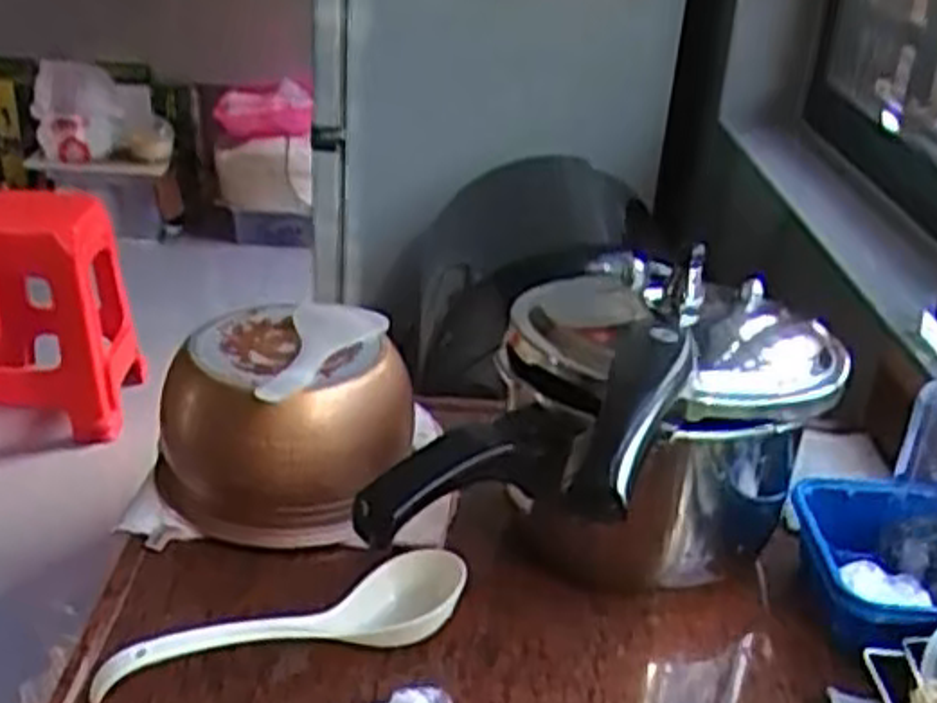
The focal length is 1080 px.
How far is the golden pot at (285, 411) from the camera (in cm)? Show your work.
Endpoints: (159, 424), (415, 424)
Real size ≈ 19.0 cm
Apparent size = 415 - 159 = 256 px
Depth = focal length * real size / apparent size = 1080 * 19.0 / 256 = 80.2 cm
